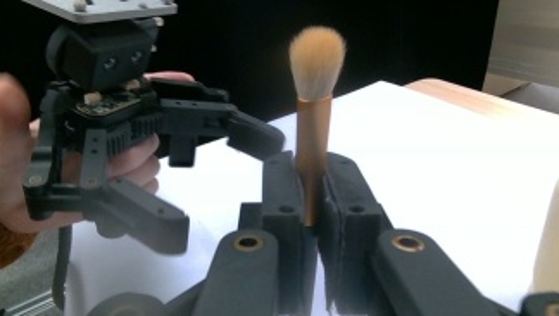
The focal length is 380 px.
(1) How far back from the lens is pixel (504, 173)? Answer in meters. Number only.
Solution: 0.368
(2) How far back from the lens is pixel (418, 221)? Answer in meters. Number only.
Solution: 0.332
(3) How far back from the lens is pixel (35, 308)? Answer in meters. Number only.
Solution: 1.221
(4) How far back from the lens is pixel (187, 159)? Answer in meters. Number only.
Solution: 0.263
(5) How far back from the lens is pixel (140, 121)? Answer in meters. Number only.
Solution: 0.220
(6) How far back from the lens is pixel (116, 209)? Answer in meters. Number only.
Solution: 0.161
